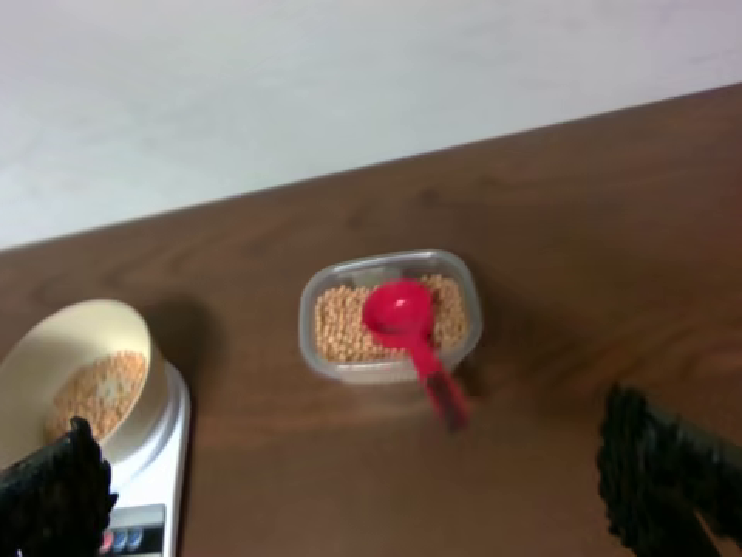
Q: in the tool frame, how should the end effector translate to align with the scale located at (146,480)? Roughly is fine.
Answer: The lateral and vertical move bringing the gripper in line with the scale located at (146,480) is 18 cm to the left and 29 cm down.
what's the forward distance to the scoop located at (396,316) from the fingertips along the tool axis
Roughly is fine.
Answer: Only counting the approach direction, the scoop located at (396,316) is forward of the fingertip plane by 33 cm.
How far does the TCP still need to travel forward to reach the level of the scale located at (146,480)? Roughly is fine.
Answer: The approach-axis offset between the TCP and the scale located at (146,480) is 27 cm.
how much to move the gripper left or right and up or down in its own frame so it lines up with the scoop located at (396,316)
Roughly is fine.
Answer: In the end effector's frame, pointing the fingers straight at the scoop located at (396,316) calls for a shift of 5 cm to the right and 16 cm down.
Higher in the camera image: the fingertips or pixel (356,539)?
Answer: The fingertips are higher in the camera image.
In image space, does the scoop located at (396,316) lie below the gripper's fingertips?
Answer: No.
